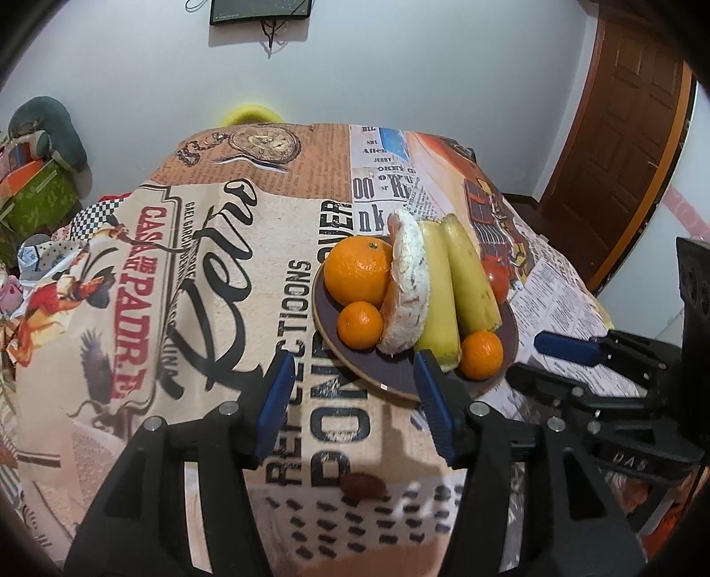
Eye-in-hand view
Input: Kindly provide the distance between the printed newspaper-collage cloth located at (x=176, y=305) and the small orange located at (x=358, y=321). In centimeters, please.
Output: Roughly 14.9 centimeters in a straight line.
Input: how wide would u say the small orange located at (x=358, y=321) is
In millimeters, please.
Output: Looks like 32 millimeters.
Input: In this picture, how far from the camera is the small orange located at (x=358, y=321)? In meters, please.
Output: Around 0.187 meters.
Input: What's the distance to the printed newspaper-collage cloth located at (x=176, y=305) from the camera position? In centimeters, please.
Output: Approximately 18.9 centimeters.
